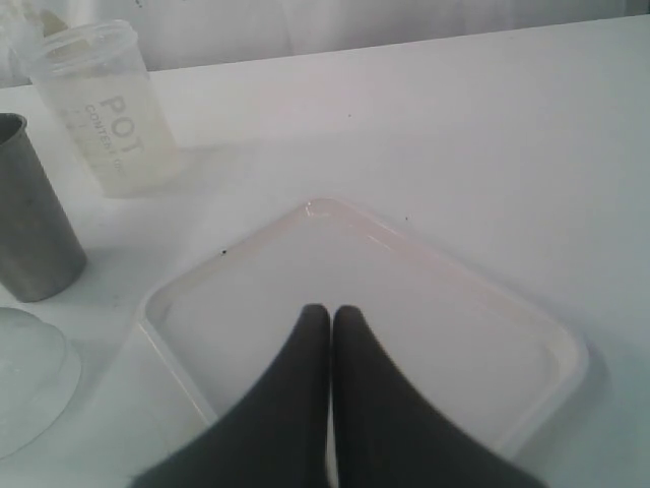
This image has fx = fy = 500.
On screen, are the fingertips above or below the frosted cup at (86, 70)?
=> Below.
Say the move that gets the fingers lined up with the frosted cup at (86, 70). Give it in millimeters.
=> Left: 194 mm, up: 46 mm.
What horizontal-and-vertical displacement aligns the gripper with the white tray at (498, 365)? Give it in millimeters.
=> Right: 97 mm, down: 99 mm.
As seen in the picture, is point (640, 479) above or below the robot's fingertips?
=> Below.
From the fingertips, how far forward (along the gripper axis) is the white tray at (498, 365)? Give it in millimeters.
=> 134 mm.
